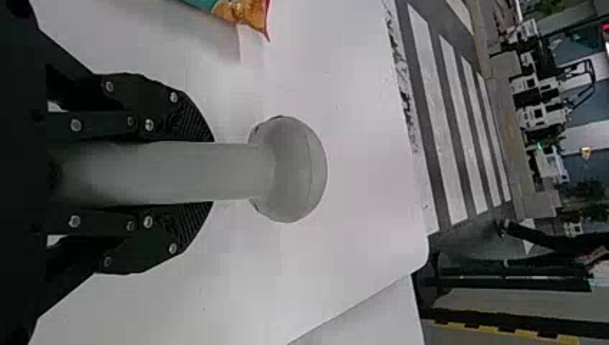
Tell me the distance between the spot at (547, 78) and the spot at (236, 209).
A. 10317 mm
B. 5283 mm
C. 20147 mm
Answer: A
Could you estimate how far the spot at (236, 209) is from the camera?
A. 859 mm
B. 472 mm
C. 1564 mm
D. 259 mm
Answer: D
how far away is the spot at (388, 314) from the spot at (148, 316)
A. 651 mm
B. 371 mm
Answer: B
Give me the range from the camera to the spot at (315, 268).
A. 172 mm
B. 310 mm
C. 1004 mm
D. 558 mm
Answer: B
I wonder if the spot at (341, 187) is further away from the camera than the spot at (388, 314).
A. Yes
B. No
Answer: B
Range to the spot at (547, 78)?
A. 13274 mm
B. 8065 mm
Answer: B
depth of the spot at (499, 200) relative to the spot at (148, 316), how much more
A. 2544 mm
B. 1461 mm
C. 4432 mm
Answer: C
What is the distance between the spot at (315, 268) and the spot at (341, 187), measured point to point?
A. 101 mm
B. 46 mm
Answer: A
